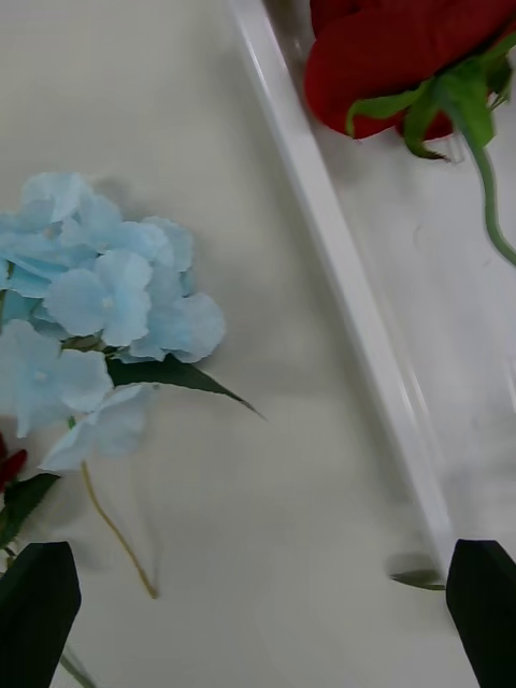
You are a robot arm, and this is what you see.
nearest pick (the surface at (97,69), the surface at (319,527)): The surface at (97,69)
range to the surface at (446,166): 8 inches
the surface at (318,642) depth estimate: 13 inches
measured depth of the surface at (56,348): 7 inches
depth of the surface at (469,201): 8 inches
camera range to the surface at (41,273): 7 inches
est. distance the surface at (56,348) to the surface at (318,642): 12 inches
